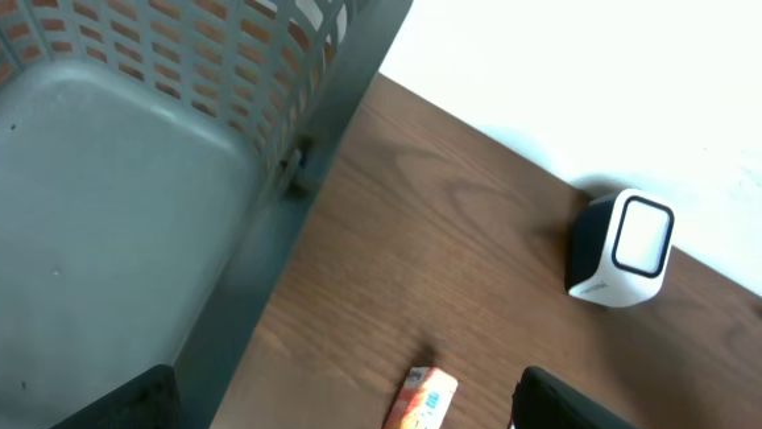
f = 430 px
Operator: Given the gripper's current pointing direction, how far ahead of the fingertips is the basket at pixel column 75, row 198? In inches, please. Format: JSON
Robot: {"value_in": 9.4}
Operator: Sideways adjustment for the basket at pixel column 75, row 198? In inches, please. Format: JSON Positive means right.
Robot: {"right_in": -8.1}
